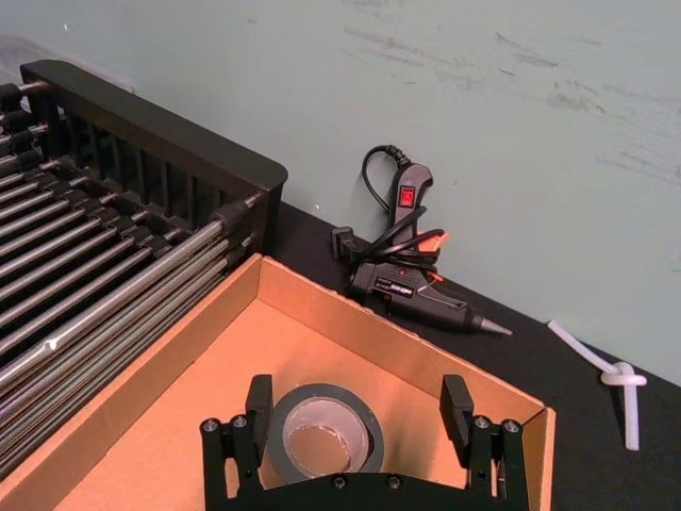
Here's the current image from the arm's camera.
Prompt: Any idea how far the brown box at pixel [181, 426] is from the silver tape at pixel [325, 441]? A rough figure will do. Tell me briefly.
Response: Just about 77 mm.

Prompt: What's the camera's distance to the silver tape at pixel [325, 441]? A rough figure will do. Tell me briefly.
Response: Roughly 232 mm.

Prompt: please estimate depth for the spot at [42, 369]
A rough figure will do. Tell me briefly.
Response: About 159 mm from the camera.

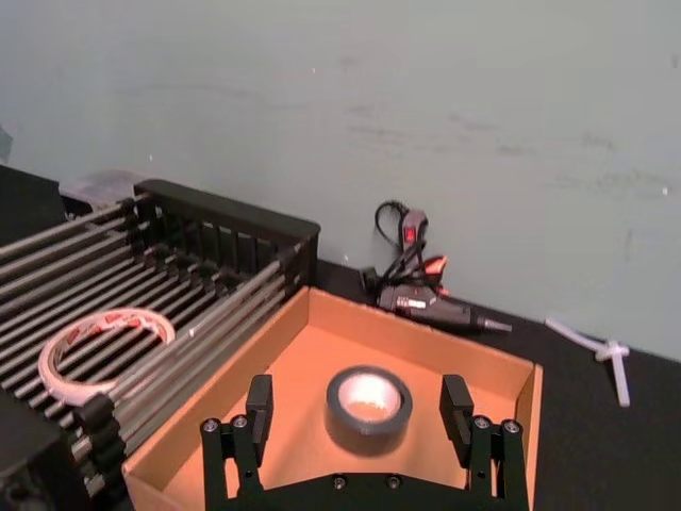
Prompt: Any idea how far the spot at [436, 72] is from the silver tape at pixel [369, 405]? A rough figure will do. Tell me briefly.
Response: Just about 279 mm.

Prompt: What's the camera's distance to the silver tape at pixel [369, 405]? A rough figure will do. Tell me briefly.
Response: Roughly 315 mm.

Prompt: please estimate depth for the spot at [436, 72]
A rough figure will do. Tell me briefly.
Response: About 357 mm from the camera.

